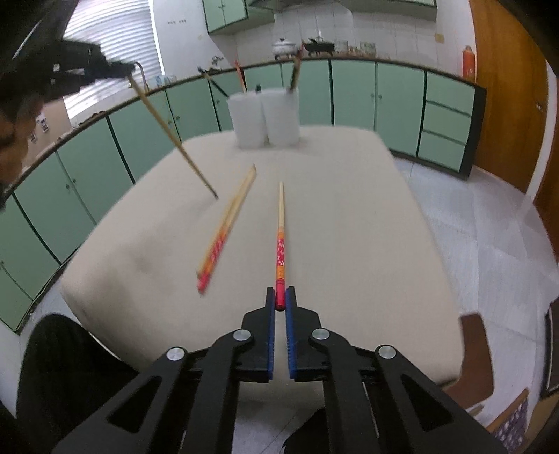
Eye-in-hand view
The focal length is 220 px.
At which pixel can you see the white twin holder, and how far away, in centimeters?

(266,117), 39.9 centimeters

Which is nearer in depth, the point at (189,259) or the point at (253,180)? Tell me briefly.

Should be the point at (189,259).

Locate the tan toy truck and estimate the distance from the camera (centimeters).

I don't see a tan toy truck.

